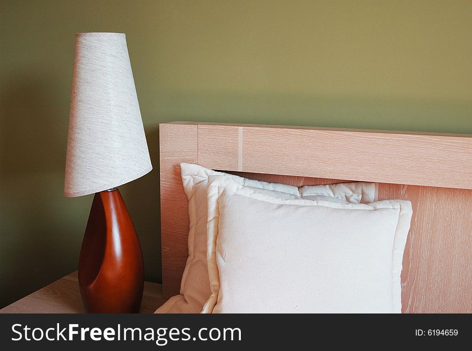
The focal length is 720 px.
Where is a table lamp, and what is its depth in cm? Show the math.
Location: (107, 170)
Opposite edges: (100, 32), (111, 311)
Span in pixels = √((111 - 100)² + (311 - 32)²) = 279 px
Actual span ≈ 49.8 cm
Depth = focal length × actual span / span in pixels = 720 × 49.8 / 279 = 128.5 cm
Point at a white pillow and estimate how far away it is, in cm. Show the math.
Location: (198, 224)
Opposite edges: (156, 311), (372, 183)
Span in pixels = √((372 - 156)² + (311 - 183)²) = 251 px
Actual span ≈ 46.4 cm
Depth = focal length × actual span / span in pixels = 720 × 46.4 / 251 = 133.1 cm
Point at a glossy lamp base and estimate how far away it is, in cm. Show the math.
Location: (110, 259)
Opposite edges: (107, 191), (112, 312)
Span in pixels = √((112 - 107)² + (312 - 191)²) = 121 px
Actual span ≈ 22.5 cm
Depth = focal length × actual span / span in pixels = 720 × 22.5 / 121 = 133.9 cm
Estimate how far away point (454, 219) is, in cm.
126.7
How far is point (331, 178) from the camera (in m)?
1.309
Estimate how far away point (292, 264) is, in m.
1.174
